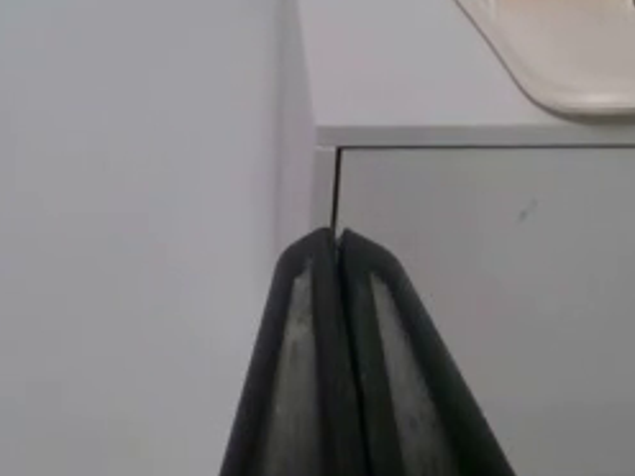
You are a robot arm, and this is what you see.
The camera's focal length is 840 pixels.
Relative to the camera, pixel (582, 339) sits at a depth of 18 in.
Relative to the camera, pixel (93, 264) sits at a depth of 31 in.
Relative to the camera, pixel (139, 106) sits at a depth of 27 in.
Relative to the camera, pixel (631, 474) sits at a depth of 22 in.
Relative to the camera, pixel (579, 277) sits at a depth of 17 in.
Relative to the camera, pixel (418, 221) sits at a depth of 16 in.
